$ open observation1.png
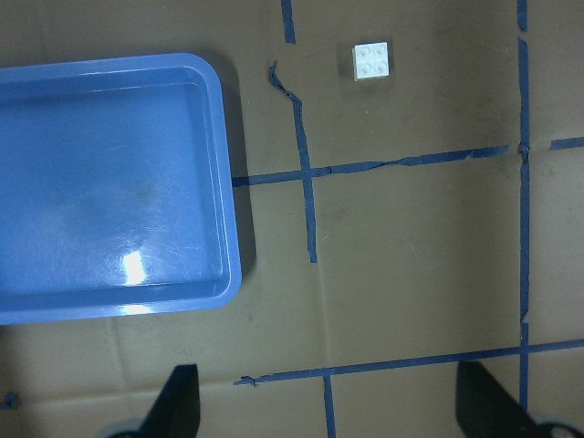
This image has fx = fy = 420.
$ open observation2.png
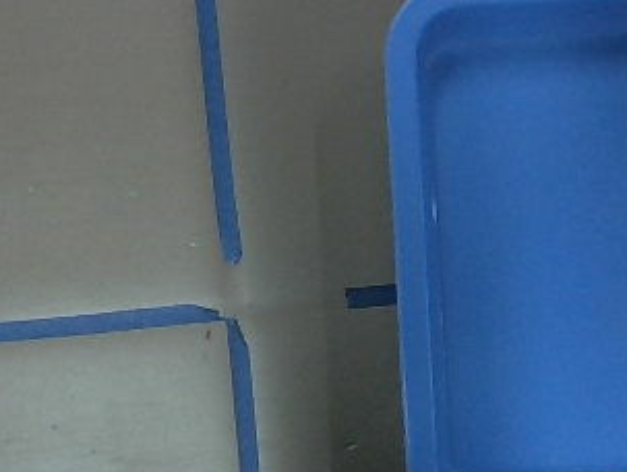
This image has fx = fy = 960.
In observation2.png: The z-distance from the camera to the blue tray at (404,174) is 452 millimetres.
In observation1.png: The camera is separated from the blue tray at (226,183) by 433 millimetres.
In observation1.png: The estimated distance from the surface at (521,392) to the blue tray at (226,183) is 436 millimetres.
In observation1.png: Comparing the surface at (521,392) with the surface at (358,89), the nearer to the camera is the surface at (358,89).
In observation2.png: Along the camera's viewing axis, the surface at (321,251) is 482 millimetres out.
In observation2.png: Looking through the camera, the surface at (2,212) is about 480 millimetres away.
